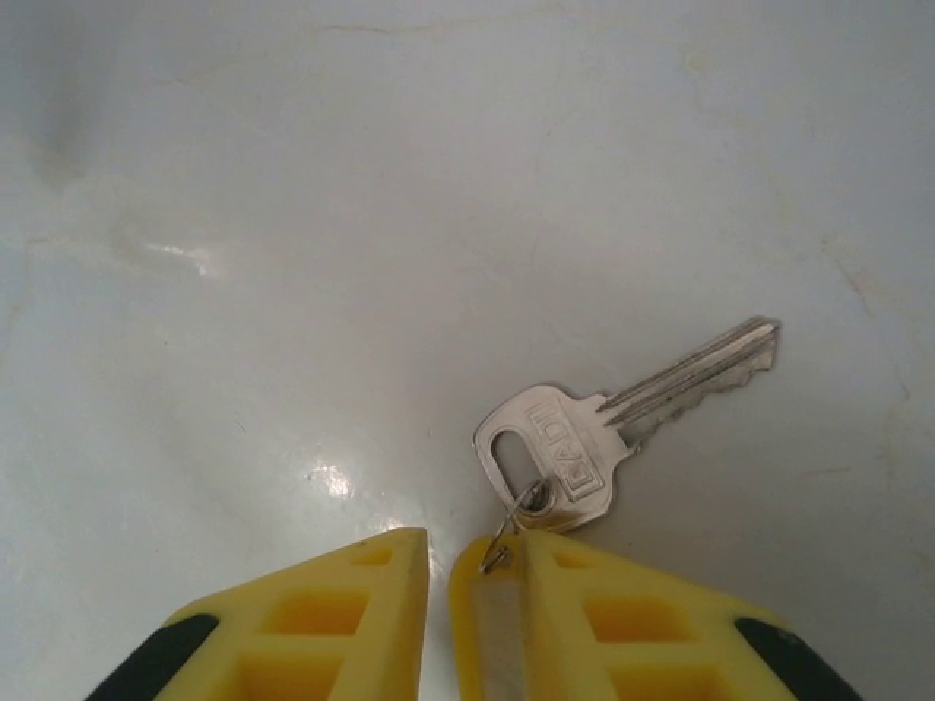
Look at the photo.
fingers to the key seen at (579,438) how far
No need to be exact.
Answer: 0.03 m
